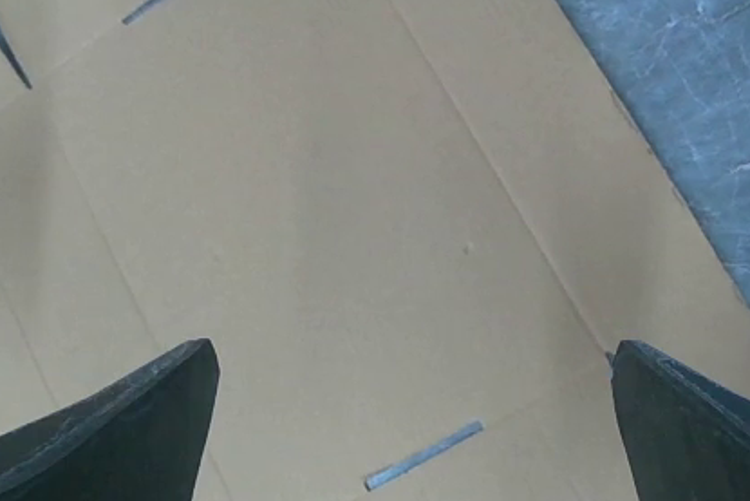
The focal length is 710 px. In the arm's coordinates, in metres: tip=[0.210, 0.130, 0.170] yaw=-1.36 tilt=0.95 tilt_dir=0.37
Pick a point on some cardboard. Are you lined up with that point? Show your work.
Cardboard: pixel (355, 161)
Going straight down, the gripper lands at: (501, 331)
Gap right in the image ≈ -0.065 m
Gap up in the image ≈ 0.077 m
Image right, in the arm's axes = (cos(yaw), sin(yaw)) = (cos(-1.36), sin(-1.36)) = (0.209, -0.978)
Image up, in the arm's axes = (-sin(yaw), cos(yaw)) = (0.978, 0.209)
Move = gap right * image right + gap up * image up = -0.065 * (0.209, -0.978) + 0.077 * (0.978, 0.209) = (0.062, 0.080) m
Target = tip + move = (0.210, 0.130) + (0.062, 0.080) = (0.272, 0.210) m
Distance to move = sqrt(0.062^2 + 0.080^2) = 0.101 m
Lined up (within 0.02 m)? 0.101 >= 0.02, so no
